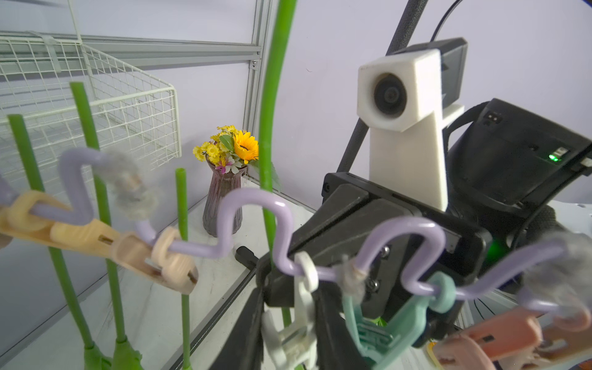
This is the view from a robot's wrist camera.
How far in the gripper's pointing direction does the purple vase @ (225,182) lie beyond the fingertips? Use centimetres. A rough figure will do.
Approximately 36 cm.
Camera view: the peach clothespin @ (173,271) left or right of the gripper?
Pretty sure it's left.
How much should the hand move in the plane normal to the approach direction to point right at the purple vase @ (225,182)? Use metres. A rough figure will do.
The gripper should go 0.15 m left and 0.13 m down.
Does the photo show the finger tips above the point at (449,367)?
Yes.
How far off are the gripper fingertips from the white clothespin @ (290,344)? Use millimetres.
About 17 mm straight-line.
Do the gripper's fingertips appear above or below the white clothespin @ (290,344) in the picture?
In the picture, the gripper's fingertips are above the white clothespin @ (290,344).
